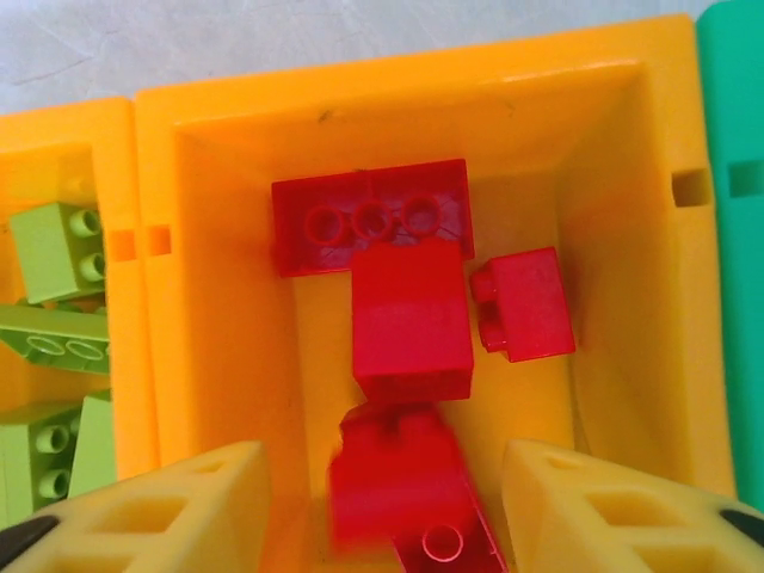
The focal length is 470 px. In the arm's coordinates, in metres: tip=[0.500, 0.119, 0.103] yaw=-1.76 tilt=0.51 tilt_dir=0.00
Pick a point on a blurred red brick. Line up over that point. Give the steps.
Blurred red brick: pixel (400, 490)
Going straight down, the gripper lands at: (402, 407)
Offset right in the picture ≈ 0.000 m
Offset up in the picture ≈ -0.019 m
Picture right, in the arm's axes = (cos(yaw), sin(yaw)) = (cos(-1.76), sin(-1.76)) = (-0.188, -0.982)
Picture up, in the arm's axes = (-sin(yaw), cos(yaw)) = (0.982, -0.188)
Move = offset right · picture right + offset up · picture up = 0.000 · (-0.188, -0.982) + (-0.019) · (0.982, -0.188) = (-0.019, 0.004) m
Goal = tip + move = (0.500, 0.119) + (-0.019, 0.004) = (0.481, 0.123) m
Distance to move = √((-0.019)² + 0.004²) = 0.019 m
Lined up before the move (within 0.02 m)? 0.019 < 0.02, so yes
